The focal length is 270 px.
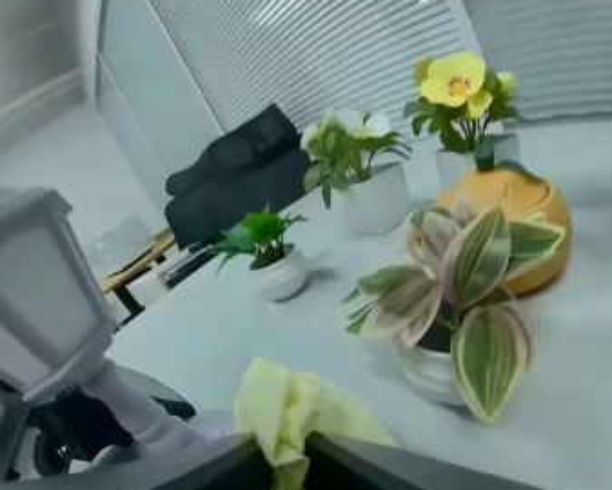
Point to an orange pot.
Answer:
[511, 220]

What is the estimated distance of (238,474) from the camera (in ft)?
0.219

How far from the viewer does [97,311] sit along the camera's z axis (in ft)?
0.287

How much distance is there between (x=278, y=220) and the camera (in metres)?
0.250

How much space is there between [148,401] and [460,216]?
0.545 ft

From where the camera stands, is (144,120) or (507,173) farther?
(144,120)

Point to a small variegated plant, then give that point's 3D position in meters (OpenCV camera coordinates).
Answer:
[462, 296], at (0.059, 0.018, 0.095)

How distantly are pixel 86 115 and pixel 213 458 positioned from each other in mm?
3869

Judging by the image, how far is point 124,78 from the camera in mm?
1743

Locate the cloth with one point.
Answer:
(293, 414)

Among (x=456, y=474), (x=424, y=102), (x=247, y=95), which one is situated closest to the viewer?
(x=456, y=474)

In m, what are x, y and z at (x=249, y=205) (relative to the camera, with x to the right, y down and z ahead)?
(-0.197, -0.141, 0.966)

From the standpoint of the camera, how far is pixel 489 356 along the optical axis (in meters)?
0.071

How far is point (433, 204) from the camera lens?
0.342 meters

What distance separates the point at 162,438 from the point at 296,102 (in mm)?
1021

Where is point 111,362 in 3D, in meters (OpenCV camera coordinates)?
(-0.088, 0.050, 0.099)

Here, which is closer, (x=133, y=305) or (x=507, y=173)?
(x=507, y=173)

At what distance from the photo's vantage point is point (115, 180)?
2773 mm

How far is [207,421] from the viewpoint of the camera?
0.134 metres

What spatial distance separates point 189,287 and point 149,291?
0.689m
